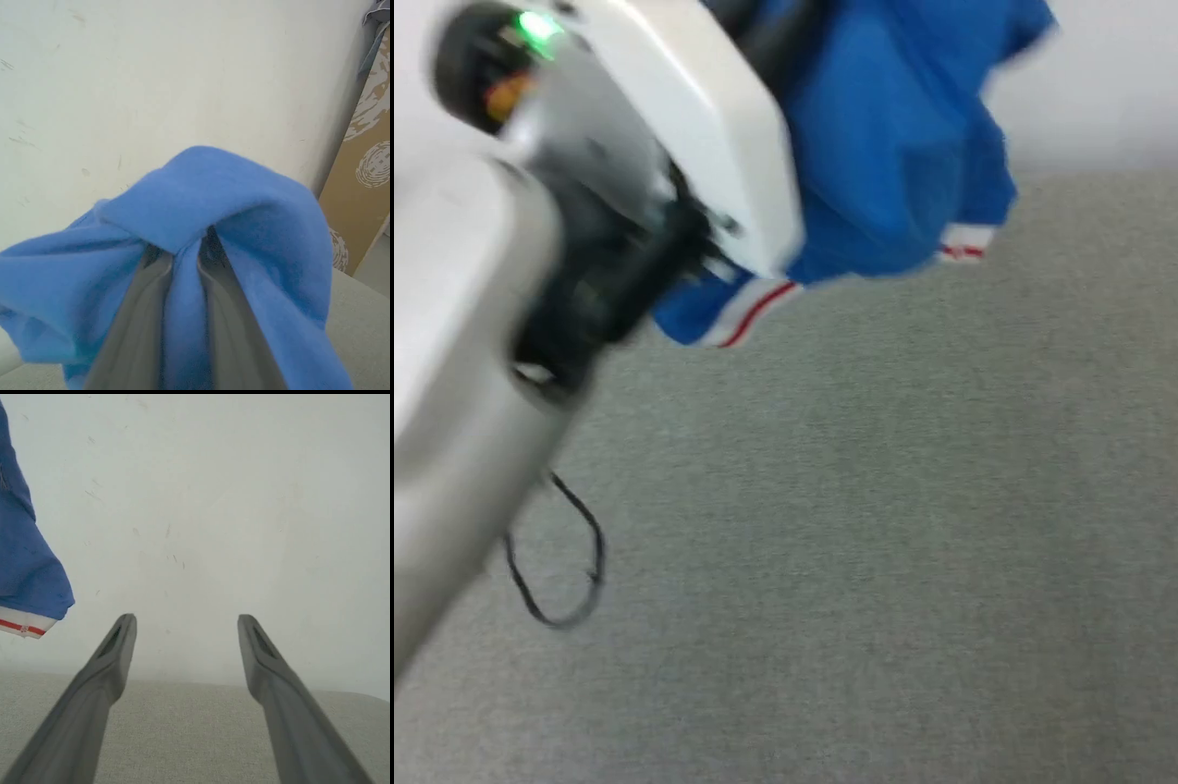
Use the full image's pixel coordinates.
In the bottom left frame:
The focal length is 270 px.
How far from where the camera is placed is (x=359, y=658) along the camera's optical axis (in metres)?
0.580

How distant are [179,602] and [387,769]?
16.53 inches

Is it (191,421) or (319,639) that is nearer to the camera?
(191,421)

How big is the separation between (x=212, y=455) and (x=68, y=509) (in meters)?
0.288

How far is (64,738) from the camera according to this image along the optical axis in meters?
0.059

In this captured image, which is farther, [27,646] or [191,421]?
[27,646]

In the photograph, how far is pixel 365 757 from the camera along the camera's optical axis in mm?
320

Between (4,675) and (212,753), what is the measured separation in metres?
0.372

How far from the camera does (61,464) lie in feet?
1.638

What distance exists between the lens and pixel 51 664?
0.602 meters

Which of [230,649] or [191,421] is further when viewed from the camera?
[230,649]

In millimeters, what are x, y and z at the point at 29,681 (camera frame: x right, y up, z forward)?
(-277, -154, 425)

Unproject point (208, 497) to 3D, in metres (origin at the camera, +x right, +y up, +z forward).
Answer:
(0.024, 0.169, 0.509)

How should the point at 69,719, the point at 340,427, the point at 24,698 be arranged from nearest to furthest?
the point at 69,719
the point at 24,698
the point at 340,427

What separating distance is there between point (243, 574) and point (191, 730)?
311 millimetres

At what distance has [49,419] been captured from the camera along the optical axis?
1.576 ft

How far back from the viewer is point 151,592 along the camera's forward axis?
1.822 feet

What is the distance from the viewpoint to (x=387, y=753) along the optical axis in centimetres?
33.4

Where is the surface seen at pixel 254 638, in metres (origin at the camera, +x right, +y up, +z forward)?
(0.021, -0.018, 0.096)

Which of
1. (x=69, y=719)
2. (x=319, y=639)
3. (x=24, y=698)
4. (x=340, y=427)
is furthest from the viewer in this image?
(x=319, y=639)

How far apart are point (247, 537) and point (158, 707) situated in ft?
1.140

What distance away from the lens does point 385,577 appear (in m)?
0.537

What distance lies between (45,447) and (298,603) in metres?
0.568
